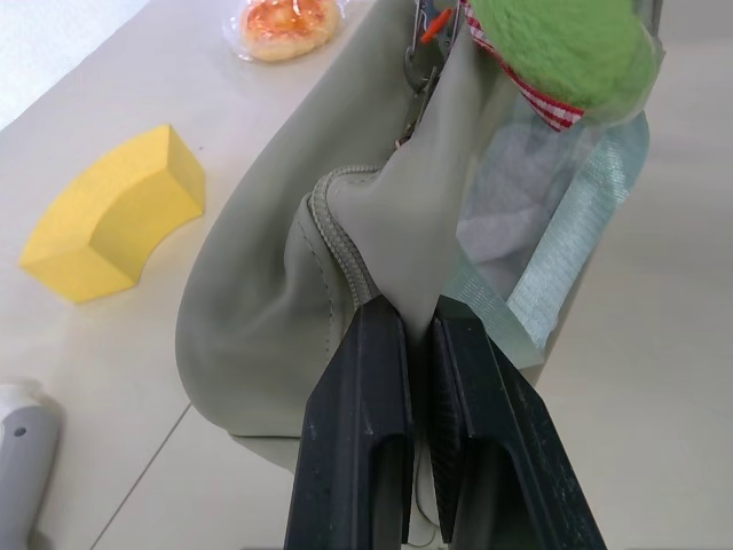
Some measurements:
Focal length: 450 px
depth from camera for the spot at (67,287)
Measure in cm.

29.8 cm

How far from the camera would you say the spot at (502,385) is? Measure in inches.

2.6 in

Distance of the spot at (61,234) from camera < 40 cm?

yes

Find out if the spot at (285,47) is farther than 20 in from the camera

no

